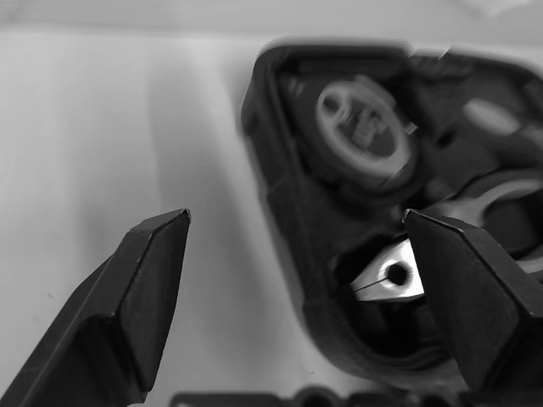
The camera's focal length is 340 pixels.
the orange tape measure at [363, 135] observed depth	5.5 in
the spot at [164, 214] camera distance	3.6 in
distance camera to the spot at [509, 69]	7.9 in
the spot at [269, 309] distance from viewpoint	4.5 in
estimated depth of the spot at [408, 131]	6.0 in
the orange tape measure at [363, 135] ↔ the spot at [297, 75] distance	1.5 in
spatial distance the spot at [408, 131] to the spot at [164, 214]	4.6 in
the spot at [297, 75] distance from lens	5.6 in
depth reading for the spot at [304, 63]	5.7 in
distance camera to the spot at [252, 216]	5.2 in
